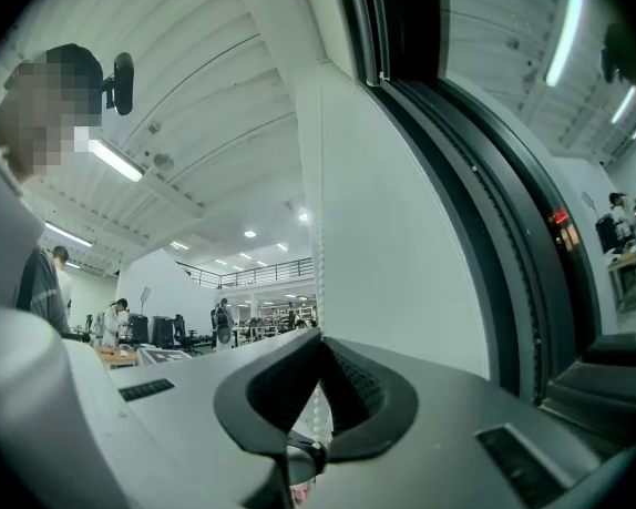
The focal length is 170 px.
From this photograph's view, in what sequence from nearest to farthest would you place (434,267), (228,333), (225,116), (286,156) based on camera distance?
(434,267), (225,116), (286,156), (228,333)

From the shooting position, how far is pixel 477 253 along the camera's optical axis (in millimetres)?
178

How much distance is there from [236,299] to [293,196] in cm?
380.5

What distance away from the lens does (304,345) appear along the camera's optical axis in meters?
0.087

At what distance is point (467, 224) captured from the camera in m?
0.193

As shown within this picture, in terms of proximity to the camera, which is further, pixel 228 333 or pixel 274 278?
pixel 274 278

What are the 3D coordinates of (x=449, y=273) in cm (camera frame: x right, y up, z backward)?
(17.9, -2.6, -19.2)

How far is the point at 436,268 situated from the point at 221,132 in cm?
179.2

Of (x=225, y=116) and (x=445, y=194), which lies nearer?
(x=445, y=194)

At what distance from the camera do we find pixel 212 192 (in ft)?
6.043

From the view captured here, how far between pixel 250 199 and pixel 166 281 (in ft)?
11.577

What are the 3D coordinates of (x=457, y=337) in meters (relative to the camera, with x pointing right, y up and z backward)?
(0.179, -0.108, -0.165)

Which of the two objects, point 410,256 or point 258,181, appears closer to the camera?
point 410,256

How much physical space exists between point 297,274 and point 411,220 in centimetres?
418.9

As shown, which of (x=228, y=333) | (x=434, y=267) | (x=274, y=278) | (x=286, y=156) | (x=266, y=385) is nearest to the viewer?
(x=266, y=385)

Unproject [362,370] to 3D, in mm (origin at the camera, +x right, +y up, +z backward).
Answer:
(21, -55, -68)

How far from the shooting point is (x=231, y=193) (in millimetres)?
1929

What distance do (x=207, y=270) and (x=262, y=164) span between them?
387.1 cm

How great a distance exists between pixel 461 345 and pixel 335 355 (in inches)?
7.86

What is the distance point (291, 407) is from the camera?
0.238 feet

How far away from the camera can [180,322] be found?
3.334 m

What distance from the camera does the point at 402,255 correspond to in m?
0.226

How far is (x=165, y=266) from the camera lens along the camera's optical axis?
11.006 ft
